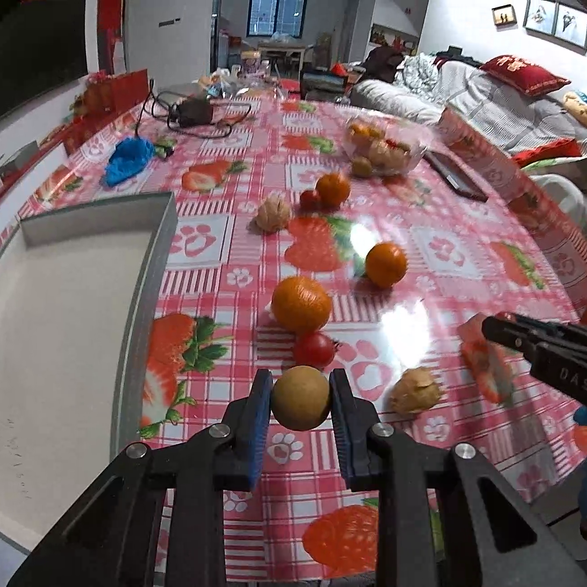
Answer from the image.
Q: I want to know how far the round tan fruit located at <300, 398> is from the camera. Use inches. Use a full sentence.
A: The range from the camera to the round tan fruit located at <300, 398> is 4.0 in.
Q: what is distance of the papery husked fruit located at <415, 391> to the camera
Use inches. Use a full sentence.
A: The z-distance from the camera to the papery husked fruit located at <415, 391> is 5.6 in.
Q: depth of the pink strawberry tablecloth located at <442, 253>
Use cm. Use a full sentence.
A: The depth of the pink strawberry tablecloth located at <442, 253> is 25.4 cm.
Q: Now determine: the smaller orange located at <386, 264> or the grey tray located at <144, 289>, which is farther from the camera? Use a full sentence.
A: In this photo, of the smaller orange located at <386, 264> and the grey tray located at <144, 289>, the more distant one is the smaller orange.
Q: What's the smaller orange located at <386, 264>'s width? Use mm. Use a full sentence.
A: A grasp on the smaller orange located at <386, 264> requires a jaw opening of about 33 mm.
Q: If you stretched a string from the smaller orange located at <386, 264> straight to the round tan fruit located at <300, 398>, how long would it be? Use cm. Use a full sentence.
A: In the real scene, the smaller orange located at <386, 264> and the round tan fruit located at <300, 398> are separated by 13.3 cm, point to point.
